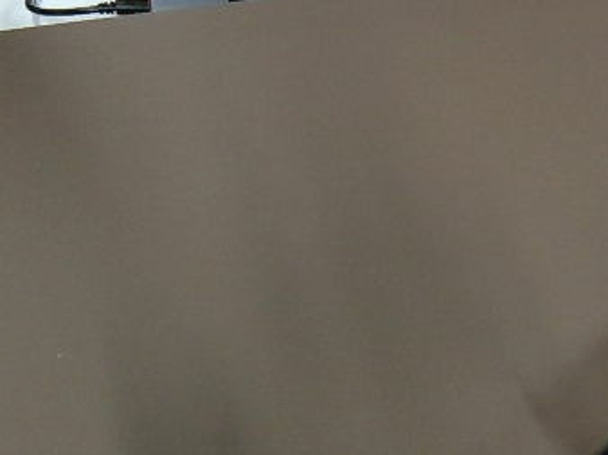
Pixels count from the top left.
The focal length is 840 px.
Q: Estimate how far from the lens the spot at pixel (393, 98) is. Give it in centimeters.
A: roughly 34.2 cm
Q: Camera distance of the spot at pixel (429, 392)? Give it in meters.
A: roughly 0.289 m
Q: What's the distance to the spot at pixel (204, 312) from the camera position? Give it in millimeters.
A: roughly 289 mm
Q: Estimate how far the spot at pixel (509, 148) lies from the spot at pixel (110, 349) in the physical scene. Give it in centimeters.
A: roughly 17.6 cm
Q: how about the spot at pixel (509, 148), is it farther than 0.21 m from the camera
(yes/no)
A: yes
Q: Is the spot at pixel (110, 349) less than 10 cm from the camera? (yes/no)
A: no
